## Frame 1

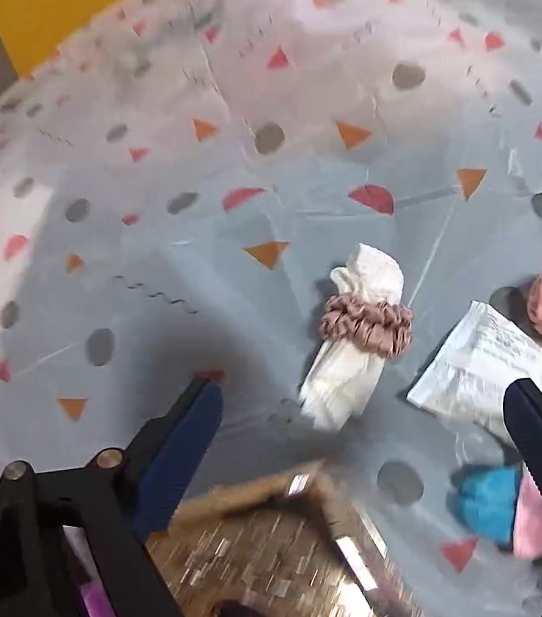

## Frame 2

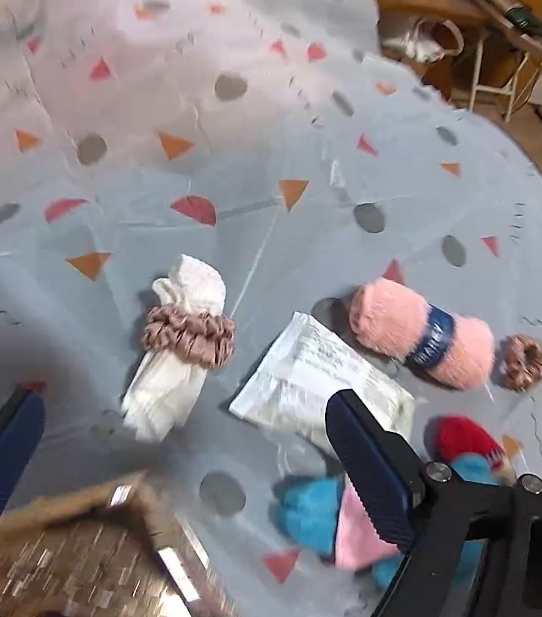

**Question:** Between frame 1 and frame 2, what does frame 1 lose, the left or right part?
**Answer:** Right

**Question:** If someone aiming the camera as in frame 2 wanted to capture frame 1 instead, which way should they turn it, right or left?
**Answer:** Left

